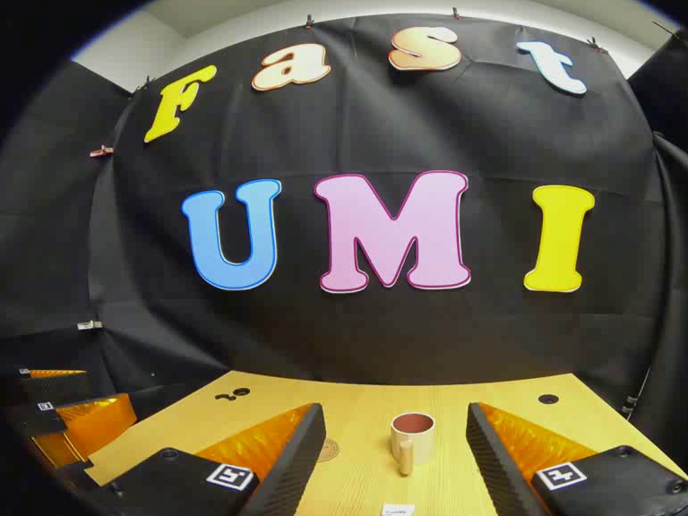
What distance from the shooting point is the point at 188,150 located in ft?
2.363

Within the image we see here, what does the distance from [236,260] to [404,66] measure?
71.5cm

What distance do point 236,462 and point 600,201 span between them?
824mm

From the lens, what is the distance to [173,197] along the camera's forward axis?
74.9 centimetres

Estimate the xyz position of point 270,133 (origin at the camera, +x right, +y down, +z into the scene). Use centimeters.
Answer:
(-20.2, -36.1, 66.5)

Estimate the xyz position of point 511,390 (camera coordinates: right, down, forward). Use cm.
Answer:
(41.7, 38.3, 56.8)

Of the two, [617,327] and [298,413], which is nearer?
[298,413]

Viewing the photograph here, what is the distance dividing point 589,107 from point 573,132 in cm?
12.4

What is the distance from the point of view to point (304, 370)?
804mm

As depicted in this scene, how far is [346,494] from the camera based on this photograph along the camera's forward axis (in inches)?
12.33

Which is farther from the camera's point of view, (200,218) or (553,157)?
(200,218)

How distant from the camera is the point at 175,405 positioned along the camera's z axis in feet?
2.040

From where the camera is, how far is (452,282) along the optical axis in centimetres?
62.7

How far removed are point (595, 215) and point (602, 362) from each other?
494 mm

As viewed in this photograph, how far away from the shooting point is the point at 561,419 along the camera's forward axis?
380 millimetres

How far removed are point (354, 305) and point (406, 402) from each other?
0.308 m

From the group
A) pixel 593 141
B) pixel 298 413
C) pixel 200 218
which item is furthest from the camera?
pixel 200 218

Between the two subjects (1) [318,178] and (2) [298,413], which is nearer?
(2) [298,413]

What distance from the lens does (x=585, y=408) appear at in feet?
1.254

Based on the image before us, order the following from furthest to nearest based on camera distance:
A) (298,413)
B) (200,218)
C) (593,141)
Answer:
(200,218) > (593,141) > (298,413)

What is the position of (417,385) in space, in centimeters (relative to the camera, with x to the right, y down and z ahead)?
(19.1, 40.0, 70.3)

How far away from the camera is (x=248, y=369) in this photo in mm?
866

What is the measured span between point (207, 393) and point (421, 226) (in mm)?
812
